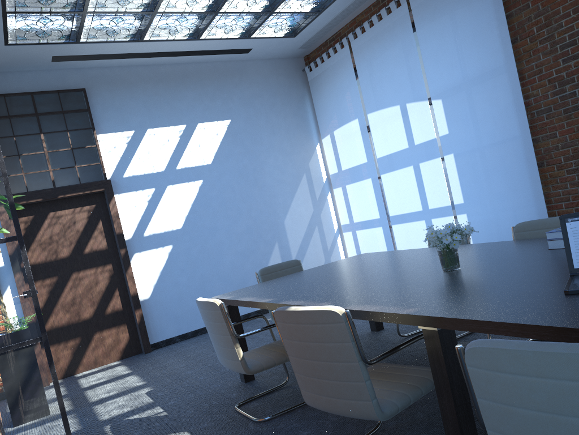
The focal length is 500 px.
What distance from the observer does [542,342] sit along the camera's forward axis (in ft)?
3.85

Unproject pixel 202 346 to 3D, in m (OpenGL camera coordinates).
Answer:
(-1.13, -1.42, -6.49)

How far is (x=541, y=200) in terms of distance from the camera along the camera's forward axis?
17.3ft

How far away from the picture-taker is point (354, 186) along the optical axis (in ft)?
26.2

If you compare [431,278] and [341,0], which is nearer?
[431,278]

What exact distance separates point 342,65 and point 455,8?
220 centimetres

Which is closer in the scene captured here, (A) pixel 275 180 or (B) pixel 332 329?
(B) pixel 332 329

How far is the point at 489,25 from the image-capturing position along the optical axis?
535 centimetres

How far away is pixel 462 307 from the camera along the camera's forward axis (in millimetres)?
2137

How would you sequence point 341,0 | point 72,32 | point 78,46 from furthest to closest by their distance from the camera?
point 341,0 → point 78,46 → point 72,32

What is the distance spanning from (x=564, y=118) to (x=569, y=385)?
4609 millimetres

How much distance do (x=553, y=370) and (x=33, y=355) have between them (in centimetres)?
396

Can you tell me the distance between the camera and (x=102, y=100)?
274 inches

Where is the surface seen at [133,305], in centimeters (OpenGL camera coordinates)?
(-213, -92, -685)

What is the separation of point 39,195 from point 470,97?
5.42m

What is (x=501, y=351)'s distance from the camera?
1.24 metres

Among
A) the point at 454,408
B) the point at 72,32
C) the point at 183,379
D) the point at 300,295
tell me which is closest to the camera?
the point at 454,408

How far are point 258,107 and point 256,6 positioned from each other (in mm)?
2015

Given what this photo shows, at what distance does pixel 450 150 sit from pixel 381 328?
95.9 inches

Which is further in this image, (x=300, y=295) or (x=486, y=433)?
(x=300, y=295)

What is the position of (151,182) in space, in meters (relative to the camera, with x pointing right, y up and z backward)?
(-1.98, 0.79, -7.18)

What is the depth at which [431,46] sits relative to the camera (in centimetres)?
608

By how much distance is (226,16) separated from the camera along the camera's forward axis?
6315mm
